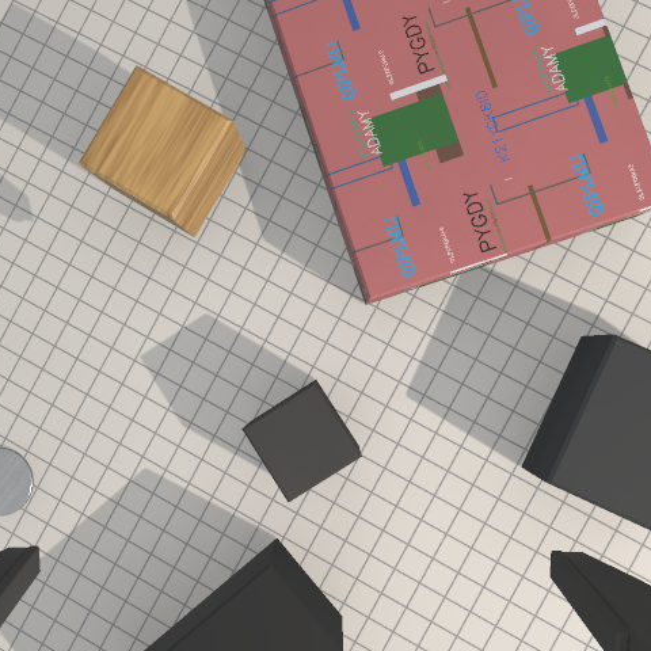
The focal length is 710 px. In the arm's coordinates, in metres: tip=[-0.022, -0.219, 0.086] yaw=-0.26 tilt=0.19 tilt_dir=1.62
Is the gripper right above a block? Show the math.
Block: pixel (303, 441)
Going straight down, the gripper lands at: (305, 490)
Offset right in the picture ≈ -0.001 m
Offset up in the picture ≈ 0.014 m
Picture right, in the arm's axes = (cos(yaw), sin(yaw)) = (cos(-0.26), sin(-0.26)) = (0.966, -0.257)
Picture up, in the arm's axes = (-sin(yaw), cos(yaw)) = (0.257, 0.966)
Move = offset right × picture right + offset up × picture up = -0.001 × (0.966, -0.257) + 0.014 × (0.257, 0.966) = (0.003, 0.014) m
Goal = tip + move = (-0.022, -0.219) + (0.003, 0.014) = (-0.019, -0.205) m
Distance to move = √(0.003² + 0.014²) = 0.014 m
Lined up (within 0.02 m)? 0.014 < 0.02, so yes
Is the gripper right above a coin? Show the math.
Coin: pixel (0, 482)
Going straight down, the gripper lands at: (305, 490)
Offset right in the picture ≈ -0.110 m
Offset up in the picture ≈ -0.004 m
Picture right, in the arm's axes = (cos(yaw), sin(yaw)) = (cos(-0.26), sin(-0.26)) = (0.966, -0.257)
Picture up, in the arm's axes = (-sin(yaw), cos(yaw)) = (0.257, 0.966)
Move = offset right × picture right + offset up × picture up = -0.110 × (0.966, -0.257) + (-0.004) × (0.257, 0.966) = (-0.107, 0.024) m
Goal = tip + move = (-0.022, -0.219) + (-0.107, 0.024) = (-0.129, -0.195) m
Distance to move = √((-0.107)² + 0.024²) = 0.110 m
Lined up (within 0.02 m)? 0.110 ≥ 0.02, so no
